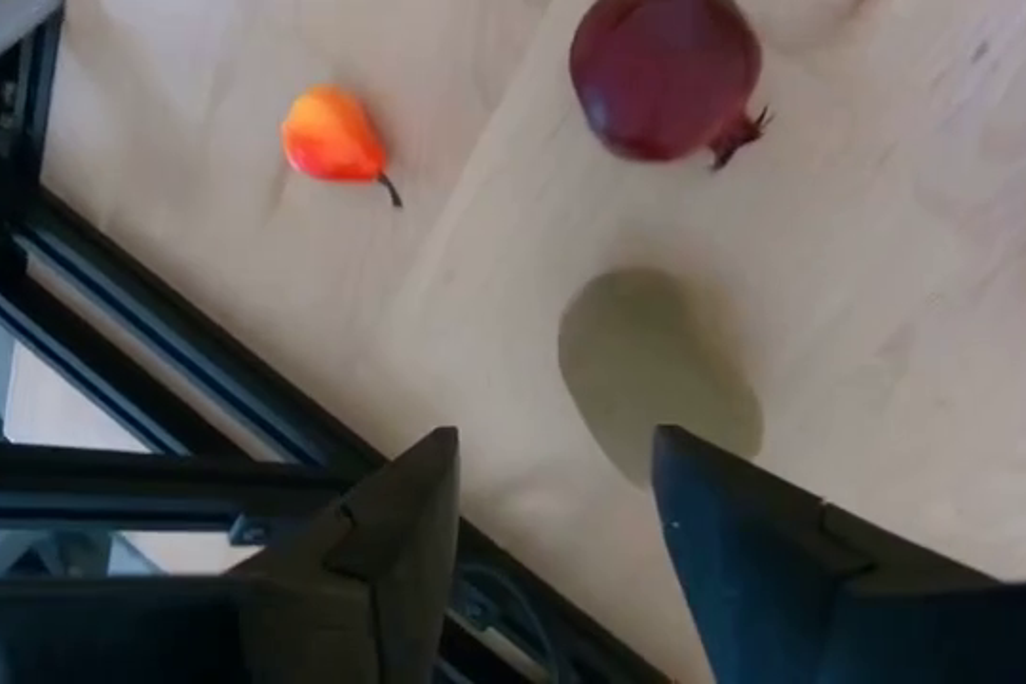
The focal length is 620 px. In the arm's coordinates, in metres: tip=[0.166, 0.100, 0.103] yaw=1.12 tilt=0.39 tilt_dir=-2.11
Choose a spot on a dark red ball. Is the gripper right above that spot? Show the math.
Dark red ball: pixel (664, 76)
Where the gripper would land: (651, 304)
Gap right in the image ≈ 0.003 m
Gap up in the image ≈ 0.067 m
Image right, in the arm's axes = (cos(yaw), sin(yaw)) = (cos(1.12), sin(1.12)) = (0.436, 0.900)
Image up, in the arm's axes = (-sin(yaw), cos(yaw)) = (-0.900, 0.436)
Move = gap right × image right + gap up × image up = 0.003 × (0.436, 0.900) + 0.067 × (-0.900, 0.436) = (-0.059, 0.032) m
Target = tip + move = (0.166, 0.100) + (-0.059, 0.032) = (0.107, 0.132) m
Distance to move = √((-0.059)² + 0.032²) = 0.067 m
Lined up (within 0.02 m)? 0.067 ≥ 0.02, so no
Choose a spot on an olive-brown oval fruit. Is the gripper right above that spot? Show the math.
Olive-brown oval fruit: pixel (662, 371)
Where the gripper would land: (651, 304)
Gap right in the image ≈ 0.005 m
Gap up in the image ≈ -0.024 m
Image right, in the arm's axes = (cos(yaw), sin(yaw)) = (cos(1.12), sin(1.12)) = (0.436, 0.900)
Image up, in the arm's axes = (-sin(yaw), cos(yaw)) = (-0.900, 0.436)
Move = gap right × image right + gap up × image up = 0.005 × (0.436, 0.900) + (-0.024) × (-0.900, 0.436) = (0.024, -0.006) m
Target = tip + move = (0.166, 0.100) + (0.024, -0.006) = (0.190, 0.094) m
Distance to move = √(0.024² + (-0.006)²) = 0.025 m
Lined up (within 0.02 m)? 0.025 ≥ 0.02, so no
